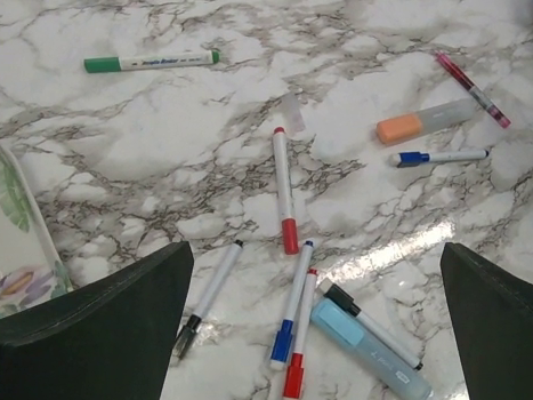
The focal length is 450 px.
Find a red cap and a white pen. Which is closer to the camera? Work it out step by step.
Red cap: pixel (290, 238), depth ≈ 39.5 cm
White pen: pixel (188, 332), depth ≈ 34.9 cm
Depths: 34.9 < 39.5
Closer to the camera: white pen
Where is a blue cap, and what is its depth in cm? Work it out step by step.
Pixel: (282, 343)
Edges: (278, 360), (288, 320)
Span in the image = √((288 − 278)² + (360 − 320)²) = 41 px
True span ≈ 3.2 cm
Distance from the camera = focal length × true span / span in the image = 450 × 3.2 / 41 = 35.1 cm
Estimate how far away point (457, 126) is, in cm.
48.8
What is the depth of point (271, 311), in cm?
37.8
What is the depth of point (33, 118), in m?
0.392
